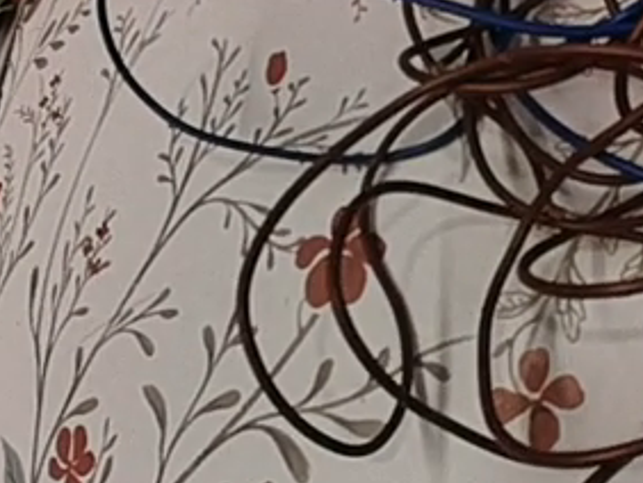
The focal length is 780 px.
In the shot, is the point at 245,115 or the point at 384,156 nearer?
the point at 384,156

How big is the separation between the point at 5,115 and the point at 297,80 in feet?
0.377

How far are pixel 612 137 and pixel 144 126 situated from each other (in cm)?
11.6

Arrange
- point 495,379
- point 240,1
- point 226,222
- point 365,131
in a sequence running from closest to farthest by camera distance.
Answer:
point 495,379
point 365,131
point 226,222
point 240,1

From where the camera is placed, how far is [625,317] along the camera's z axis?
11.0cm

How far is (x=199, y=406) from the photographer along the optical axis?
0.486ft

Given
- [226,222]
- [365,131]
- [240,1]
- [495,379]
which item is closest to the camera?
[495,379]

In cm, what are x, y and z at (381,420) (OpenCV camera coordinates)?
(1.0, 3.0, 12.6)

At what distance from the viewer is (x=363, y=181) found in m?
0.144

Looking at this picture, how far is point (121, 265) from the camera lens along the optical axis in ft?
0.569

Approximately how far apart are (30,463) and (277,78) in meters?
0.104

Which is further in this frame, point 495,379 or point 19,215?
point 19,215

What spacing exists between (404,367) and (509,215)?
1.21 inches

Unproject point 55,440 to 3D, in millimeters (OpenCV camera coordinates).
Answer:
(-62, 44, 167)

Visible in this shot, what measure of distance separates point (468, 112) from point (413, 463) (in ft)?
0.203

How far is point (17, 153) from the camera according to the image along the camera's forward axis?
21.7 cm

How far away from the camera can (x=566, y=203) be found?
12.2 centimetres

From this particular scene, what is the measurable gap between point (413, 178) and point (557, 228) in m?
0.030

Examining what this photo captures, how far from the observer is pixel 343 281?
0.458 ft

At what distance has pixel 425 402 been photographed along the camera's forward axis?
0.404ft

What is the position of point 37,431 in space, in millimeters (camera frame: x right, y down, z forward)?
(-68, 43, 172)

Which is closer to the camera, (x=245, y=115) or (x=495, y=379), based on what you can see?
(x=495, y=379)

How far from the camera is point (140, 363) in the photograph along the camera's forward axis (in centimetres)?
16.0
